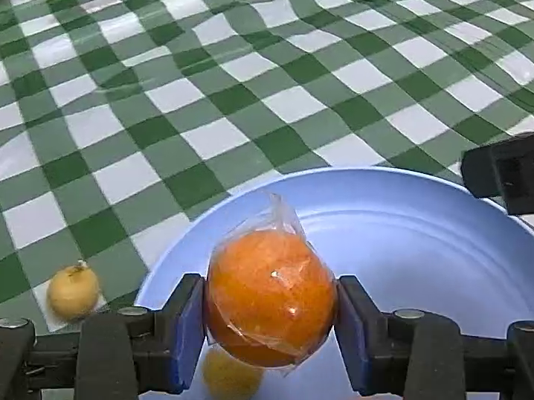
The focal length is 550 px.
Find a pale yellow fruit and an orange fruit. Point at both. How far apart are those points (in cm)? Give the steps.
Pale yellow fruit: pixel (71, 297), depth ~ 24.6 cm
Orange fruit: pixel (270, 294), depth ~ 13.3 cm
Difference in the image plane ~ 10.2 cm
Depth difference = 24.6 - 13.3 = 11.3 cm
Total distance = sqrt(difference in the image plane**2 + depth difference**2) = sqrt(10.2**2 + 11.3**2) = 15.2 cm
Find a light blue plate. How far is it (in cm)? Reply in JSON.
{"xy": [419, 240], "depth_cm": 27.9}
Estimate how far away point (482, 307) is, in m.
0.246
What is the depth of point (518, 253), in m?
0.253
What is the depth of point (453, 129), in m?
0.363
